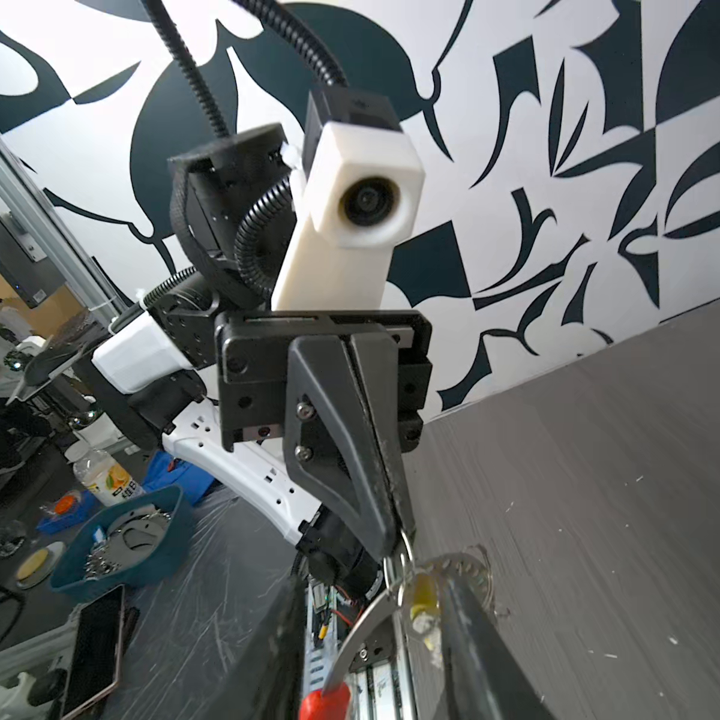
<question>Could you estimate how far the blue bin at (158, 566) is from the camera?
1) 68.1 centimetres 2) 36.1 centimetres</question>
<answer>1</answer>
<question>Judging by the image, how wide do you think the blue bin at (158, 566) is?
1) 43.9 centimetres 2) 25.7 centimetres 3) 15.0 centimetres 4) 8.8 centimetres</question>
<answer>2</answer>
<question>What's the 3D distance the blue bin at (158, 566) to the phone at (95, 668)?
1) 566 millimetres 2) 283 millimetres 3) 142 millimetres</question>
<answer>3</answer>
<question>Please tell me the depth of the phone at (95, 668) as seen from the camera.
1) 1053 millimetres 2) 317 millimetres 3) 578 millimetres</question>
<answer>3</answer>
